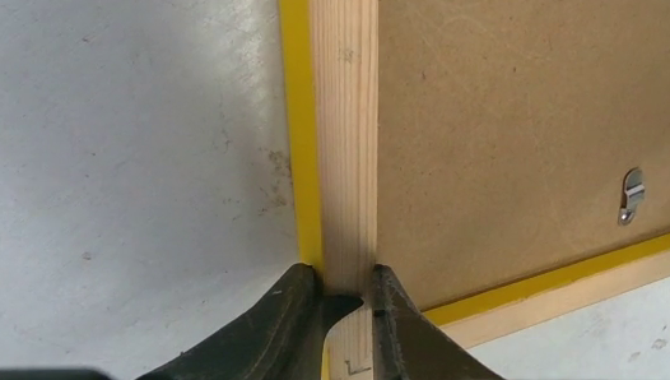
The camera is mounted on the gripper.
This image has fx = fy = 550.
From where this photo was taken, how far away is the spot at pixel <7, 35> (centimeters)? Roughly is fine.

11 centimeters

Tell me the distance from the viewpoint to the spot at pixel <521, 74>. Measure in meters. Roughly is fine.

0.14 meters

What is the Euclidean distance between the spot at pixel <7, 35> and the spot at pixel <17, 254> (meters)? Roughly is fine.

0.05 meters

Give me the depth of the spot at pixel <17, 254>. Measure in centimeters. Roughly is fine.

13 centimeters

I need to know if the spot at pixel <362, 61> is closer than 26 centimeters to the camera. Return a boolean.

true

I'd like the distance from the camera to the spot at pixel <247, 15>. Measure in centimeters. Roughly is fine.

12 centimeters

